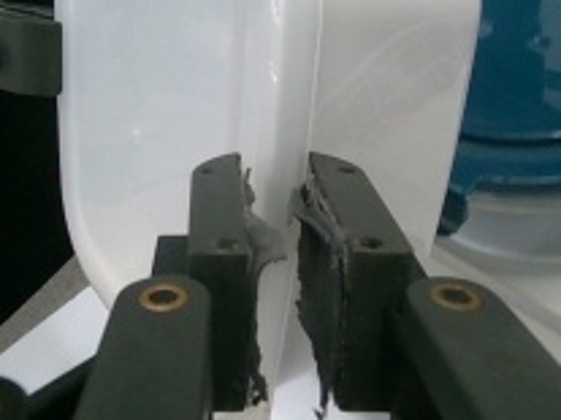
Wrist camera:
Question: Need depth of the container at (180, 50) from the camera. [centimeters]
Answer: 13.7 cm.

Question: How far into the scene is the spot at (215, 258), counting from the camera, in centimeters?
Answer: 7.4 cm.

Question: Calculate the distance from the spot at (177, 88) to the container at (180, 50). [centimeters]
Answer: 1.1 cm.

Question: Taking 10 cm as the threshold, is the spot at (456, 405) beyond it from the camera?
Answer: Nope.

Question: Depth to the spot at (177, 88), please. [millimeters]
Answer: 145 mm.

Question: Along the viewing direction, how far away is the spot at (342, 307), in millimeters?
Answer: 77 mm.

